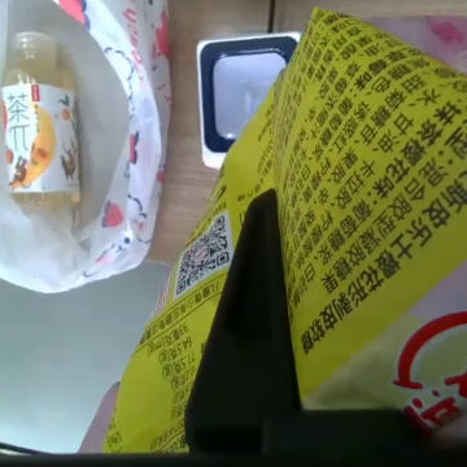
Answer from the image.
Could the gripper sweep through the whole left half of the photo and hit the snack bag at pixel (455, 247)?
no
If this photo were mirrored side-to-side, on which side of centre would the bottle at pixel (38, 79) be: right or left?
right
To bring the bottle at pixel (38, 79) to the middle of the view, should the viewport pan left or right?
left
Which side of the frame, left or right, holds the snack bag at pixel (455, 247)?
right
